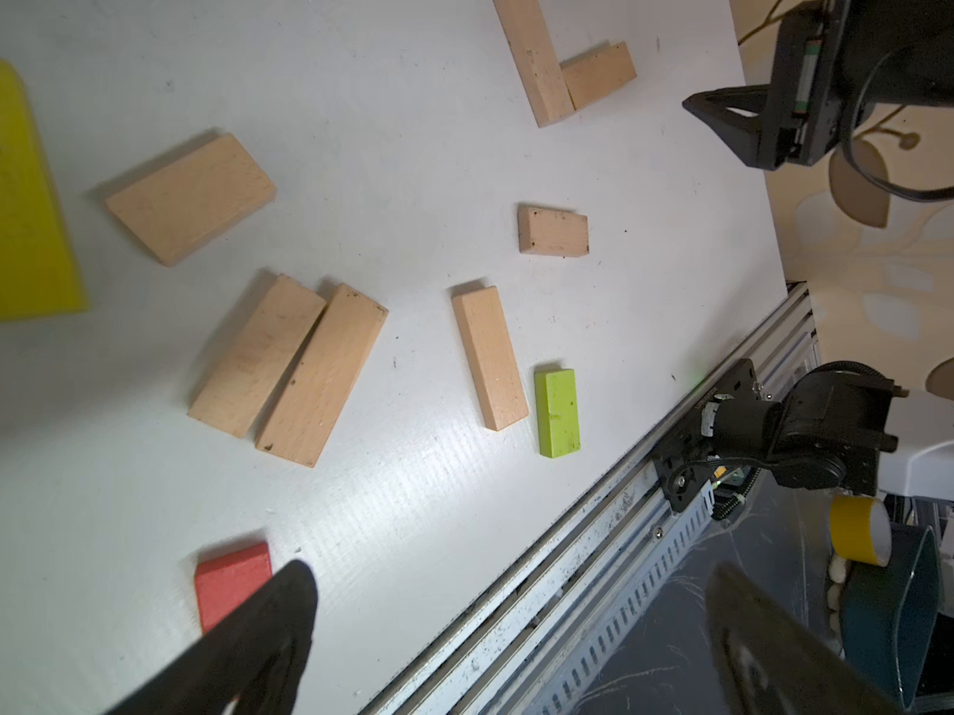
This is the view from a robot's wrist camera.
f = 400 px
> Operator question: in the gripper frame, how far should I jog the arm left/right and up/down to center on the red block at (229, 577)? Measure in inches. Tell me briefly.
It's 5.1in left and 3.1in down.
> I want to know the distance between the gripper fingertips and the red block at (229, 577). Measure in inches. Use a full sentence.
Distance from the claw tips to the red block at (229, 577) is estimated at 6.4in.
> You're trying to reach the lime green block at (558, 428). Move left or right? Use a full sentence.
Measured against the claw, the lime green block at (558, 428) lies right.
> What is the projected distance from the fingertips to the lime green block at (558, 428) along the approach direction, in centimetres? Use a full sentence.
The forward offset of the lime green block at (558, 428) from the gripper's fingertips along the approach axis is 17.8cm.
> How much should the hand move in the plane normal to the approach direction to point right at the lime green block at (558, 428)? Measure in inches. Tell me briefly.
It's 1.4in right and 3.5in down in the gripper's frame.
